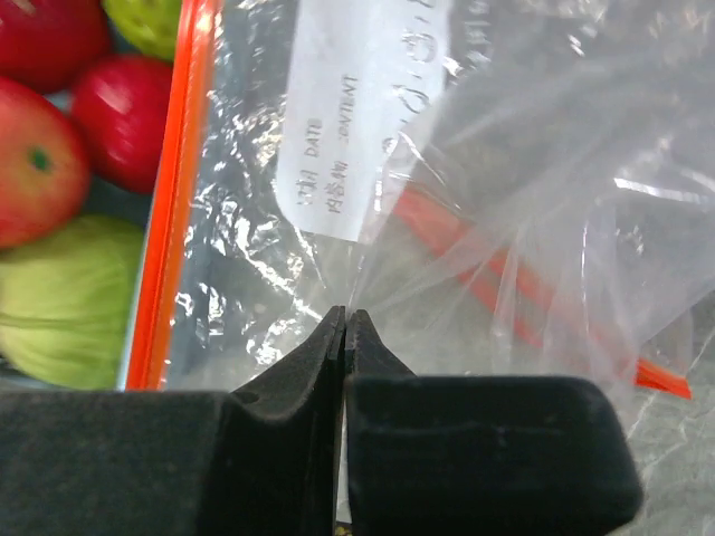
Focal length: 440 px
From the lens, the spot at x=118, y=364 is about 0.226m away.
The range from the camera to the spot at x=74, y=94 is 0.228m.
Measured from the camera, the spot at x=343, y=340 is 0.115m away.
